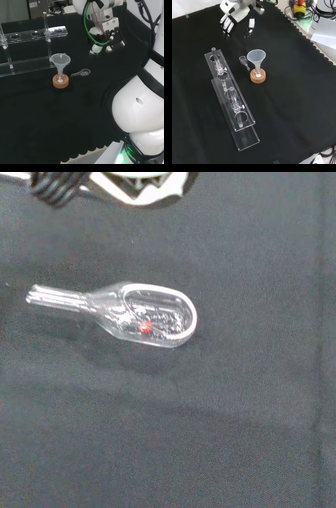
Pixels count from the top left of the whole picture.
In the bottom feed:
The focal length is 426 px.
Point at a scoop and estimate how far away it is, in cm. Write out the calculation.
Location: (145, 314)
Edge pixels: (28, 291), (197, 323)
Apparent size = √((197 − 28)² + (323 − 291)²) = 172 px
True size ≈ 10.8 cm
Depth = focal length × true size ÷ apparent size = 426 × 10.8 ÷ 172 = 26.7 cm
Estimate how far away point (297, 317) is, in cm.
29.4
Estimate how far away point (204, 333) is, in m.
0.28
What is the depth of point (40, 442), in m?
0.24
